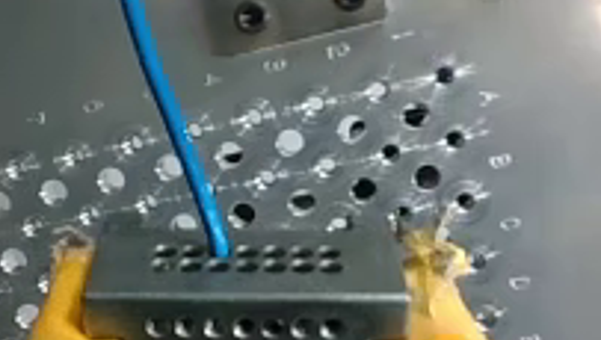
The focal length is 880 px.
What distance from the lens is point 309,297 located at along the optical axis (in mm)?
114

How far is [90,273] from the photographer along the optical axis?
119 millimetres

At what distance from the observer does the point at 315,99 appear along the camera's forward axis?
0.282 meters

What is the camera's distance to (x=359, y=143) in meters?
0.283

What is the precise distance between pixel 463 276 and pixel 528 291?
22mm

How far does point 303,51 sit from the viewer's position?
279 millimetres

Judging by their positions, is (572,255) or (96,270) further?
(572,255)

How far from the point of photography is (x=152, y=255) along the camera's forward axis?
0.403 ft

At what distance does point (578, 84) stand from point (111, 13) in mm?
145

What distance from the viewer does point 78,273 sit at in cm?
12.5

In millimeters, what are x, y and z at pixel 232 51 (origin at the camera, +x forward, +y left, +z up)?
(277, 21, 37)

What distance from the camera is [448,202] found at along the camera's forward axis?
28.4cm

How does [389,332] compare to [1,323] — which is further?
[1,323]

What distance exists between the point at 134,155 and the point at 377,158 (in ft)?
0.257

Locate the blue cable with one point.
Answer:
(152, 51)

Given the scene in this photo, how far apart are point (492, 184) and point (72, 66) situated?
0.138 m

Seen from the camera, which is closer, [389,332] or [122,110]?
[389,332]

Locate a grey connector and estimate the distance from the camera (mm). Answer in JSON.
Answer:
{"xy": [241, 291], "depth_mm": 115}

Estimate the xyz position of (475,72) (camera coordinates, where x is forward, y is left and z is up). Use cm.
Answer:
(27.8, -5.3, 3.0)
